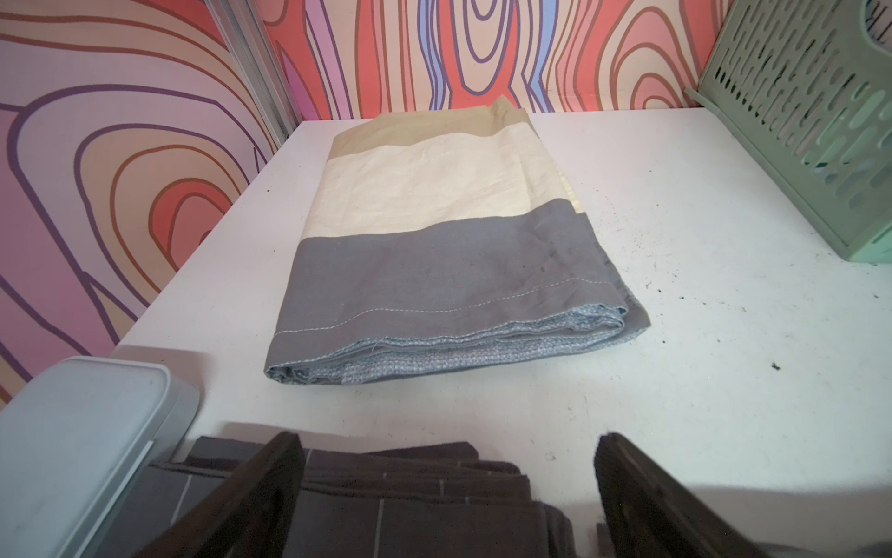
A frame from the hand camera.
Question: For the fingers to point straight at the dark checked cloth near (386, 507), how much horizontal and vertical travel is needed?
Answer: left: 0.026 metres and down: 0.056 metres

Question: What forward advance puts the fingertips level with the dark checked cloth near (386, 507)?
Answer: 0.015 metres

